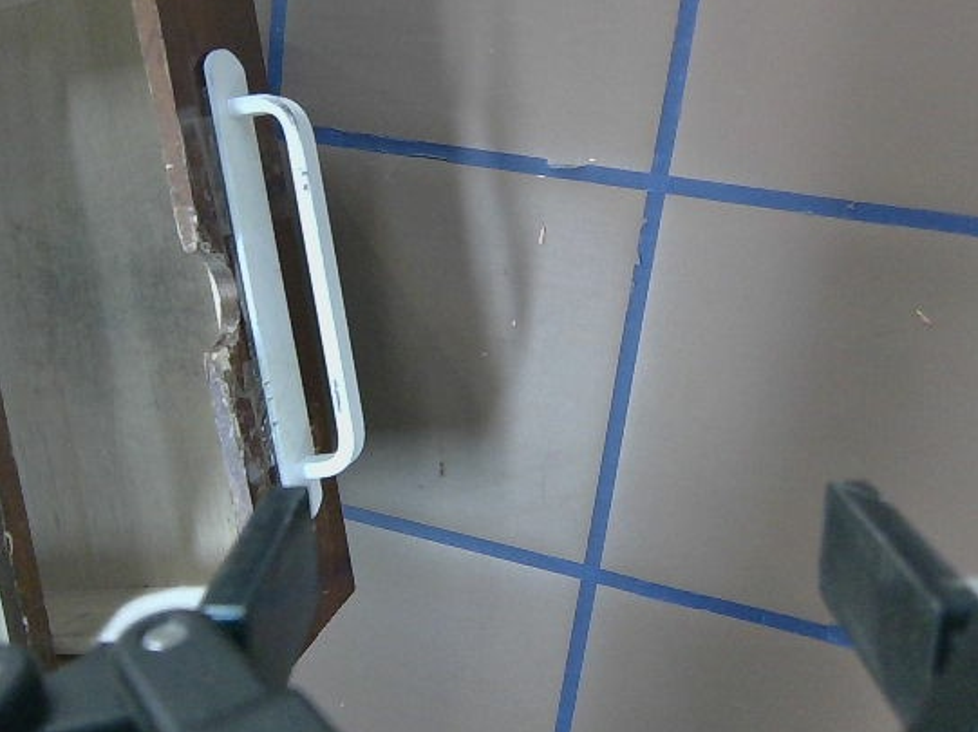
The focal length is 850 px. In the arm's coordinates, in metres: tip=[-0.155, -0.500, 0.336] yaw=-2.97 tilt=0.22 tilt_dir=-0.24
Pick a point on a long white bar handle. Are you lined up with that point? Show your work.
Long white bar handle: at (234, 107)
Going straight down, the gripper lands at: (656, 300)
Offset right in the image ~ -0.162 m
Offset up in the image ~ 0.095 m
Image right, in the arm's axes = (cos(yaw), sin(yaw)) = (cos(-2.97), sin(-2.97)) = (-0.985, -0.171)
Image up, in the arm's axes = (-sin(yaw), cos(yaw)) = (0.171, -0.985)
Move = offset right * image right + offset up * image up = -0.162 * (-0.985, -0.171) + 0.095 * (0.171, -0.985) = (0.176, -0.066) m
Target = tip + move = (-0.155, -0.500) + (0.176, -0.066) = (0.021, -0.566) m
Length of the move = sqrt(0.176**2 + (-0.066)**2) = 0.188 m
Lined up (within 0.02 m)? 0.188 >= 0.02, so no
